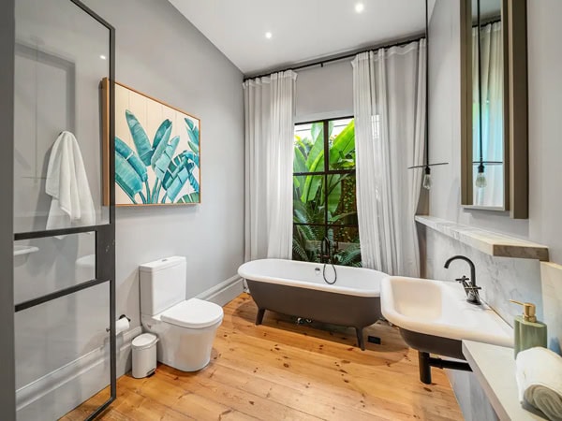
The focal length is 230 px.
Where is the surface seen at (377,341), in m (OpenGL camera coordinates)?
(0.93, -1.26, -2.21)

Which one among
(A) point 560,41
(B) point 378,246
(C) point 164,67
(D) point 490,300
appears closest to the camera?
(A) point 560,41

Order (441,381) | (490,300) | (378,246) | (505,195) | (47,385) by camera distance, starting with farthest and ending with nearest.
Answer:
(378,246) → (441,381) → (47,385) → (490,300) → (505,195)

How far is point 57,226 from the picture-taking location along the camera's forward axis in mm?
1311

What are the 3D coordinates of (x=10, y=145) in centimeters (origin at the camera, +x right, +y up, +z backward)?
(-113, 27, -95)

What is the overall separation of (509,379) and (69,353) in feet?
7.06

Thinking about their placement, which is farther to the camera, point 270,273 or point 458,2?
point 270,273

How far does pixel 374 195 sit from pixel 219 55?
8.31 ft

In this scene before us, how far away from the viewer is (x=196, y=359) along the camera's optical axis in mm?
1800

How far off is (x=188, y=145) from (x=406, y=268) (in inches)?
106

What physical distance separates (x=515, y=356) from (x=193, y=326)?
1753 millimetres

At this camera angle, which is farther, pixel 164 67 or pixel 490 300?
pixel 164 67

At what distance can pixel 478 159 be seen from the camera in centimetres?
120

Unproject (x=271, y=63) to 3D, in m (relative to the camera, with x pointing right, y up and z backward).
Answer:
(-0.13, 1.96, -3.03)

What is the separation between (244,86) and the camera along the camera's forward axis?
3270 millimetres

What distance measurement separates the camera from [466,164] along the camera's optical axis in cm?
131

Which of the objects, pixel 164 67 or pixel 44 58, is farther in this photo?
pixel 164 67

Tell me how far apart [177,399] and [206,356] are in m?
0.33

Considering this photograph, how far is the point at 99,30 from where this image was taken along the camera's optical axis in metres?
1.50

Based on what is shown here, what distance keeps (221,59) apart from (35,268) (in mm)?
2791

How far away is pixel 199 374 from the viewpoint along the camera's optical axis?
1794 millimetres

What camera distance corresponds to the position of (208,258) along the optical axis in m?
2.68

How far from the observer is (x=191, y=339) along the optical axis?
5.75ft
